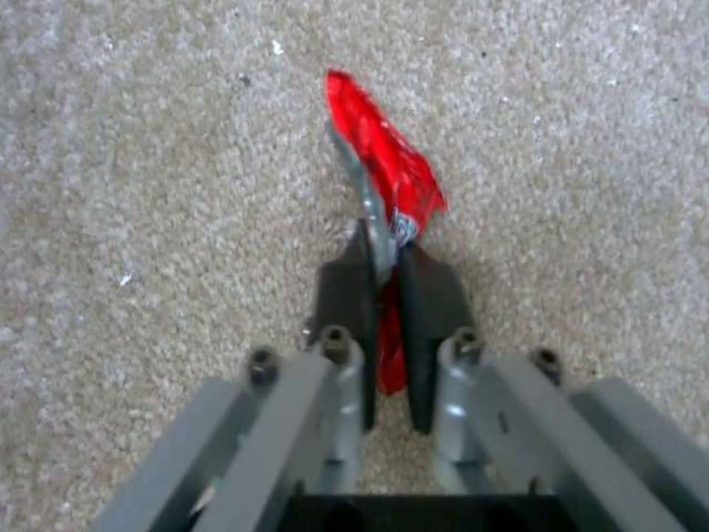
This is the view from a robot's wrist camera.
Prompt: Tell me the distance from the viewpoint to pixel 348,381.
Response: Around 87 millimeters

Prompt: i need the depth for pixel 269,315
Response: Around 130 millimeters

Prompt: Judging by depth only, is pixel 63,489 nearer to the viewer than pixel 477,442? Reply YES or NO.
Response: NO

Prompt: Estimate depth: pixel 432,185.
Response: Around 131 millimeters

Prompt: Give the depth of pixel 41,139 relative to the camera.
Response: Around 127 millimeters

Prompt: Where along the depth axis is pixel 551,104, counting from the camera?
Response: Around 141 millimeters

